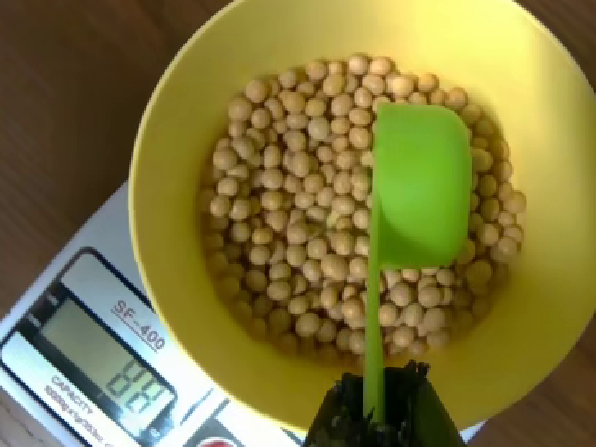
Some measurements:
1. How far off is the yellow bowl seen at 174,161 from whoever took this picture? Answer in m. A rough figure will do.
0.15 m.
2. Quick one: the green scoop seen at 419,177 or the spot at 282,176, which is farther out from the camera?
The spot at 282,176.
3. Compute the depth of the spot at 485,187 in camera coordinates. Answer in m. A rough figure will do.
0.16 m.
